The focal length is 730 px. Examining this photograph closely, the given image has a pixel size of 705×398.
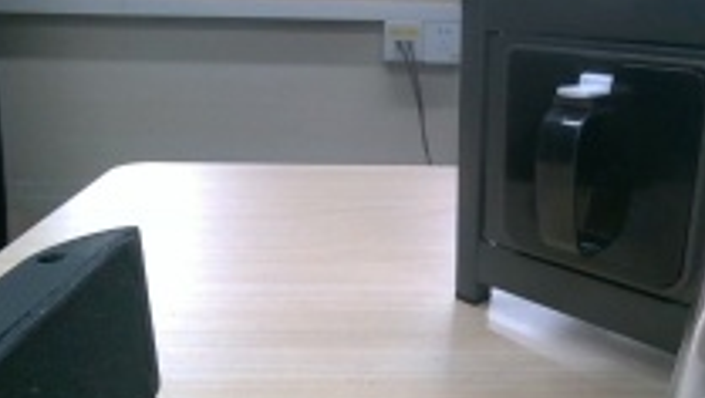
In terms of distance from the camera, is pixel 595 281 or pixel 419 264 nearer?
pixel 595 281

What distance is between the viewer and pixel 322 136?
1700mm

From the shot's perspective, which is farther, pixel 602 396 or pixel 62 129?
pixel 62 129

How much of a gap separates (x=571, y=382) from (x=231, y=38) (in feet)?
4.887

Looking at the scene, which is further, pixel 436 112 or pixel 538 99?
pixel 436 112

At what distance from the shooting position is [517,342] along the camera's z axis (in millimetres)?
273

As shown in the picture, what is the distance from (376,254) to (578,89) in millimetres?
162

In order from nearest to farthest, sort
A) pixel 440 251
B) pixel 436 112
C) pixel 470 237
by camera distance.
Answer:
pixel 470 237, pixel 440 251, pixel 436 112

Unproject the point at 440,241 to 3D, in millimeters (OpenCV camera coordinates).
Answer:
(47, 22, 379)

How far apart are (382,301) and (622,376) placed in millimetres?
104

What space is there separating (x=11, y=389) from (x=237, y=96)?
1640 millimetres

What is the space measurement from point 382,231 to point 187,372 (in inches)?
6.41

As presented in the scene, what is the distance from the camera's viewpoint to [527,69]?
0.252 m

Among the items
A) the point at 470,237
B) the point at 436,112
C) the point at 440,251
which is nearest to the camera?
the point at 470,237

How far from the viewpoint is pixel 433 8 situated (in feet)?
5.223

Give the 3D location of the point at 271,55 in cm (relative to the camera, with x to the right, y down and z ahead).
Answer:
(-17.2, -31.5, 164.6)

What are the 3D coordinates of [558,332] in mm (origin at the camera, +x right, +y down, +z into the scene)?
(81, 52, 280)

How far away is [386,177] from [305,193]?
6.6cm

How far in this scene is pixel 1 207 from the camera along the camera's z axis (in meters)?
1.369

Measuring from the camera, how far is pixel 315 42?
163.3cm

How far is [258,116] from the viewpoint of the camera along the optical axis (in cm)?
168.8

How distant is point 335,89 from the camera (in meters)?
1.665

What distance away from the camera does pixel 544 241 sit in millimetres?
241
